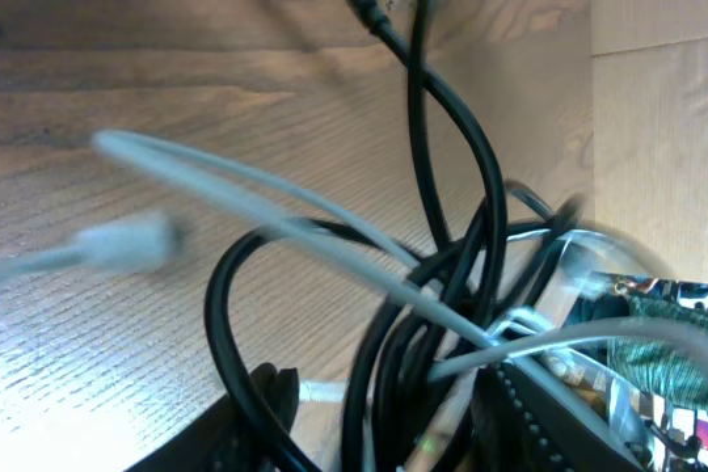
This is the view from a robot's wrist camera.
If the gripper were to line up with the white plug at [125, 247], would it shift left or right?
left
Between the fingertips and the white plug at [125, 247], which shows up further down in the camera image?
the fingertips
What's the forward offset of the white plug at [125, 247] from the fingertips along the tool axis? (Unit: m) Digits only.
0.082
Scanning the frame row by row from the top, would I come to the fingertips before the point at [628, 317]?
no
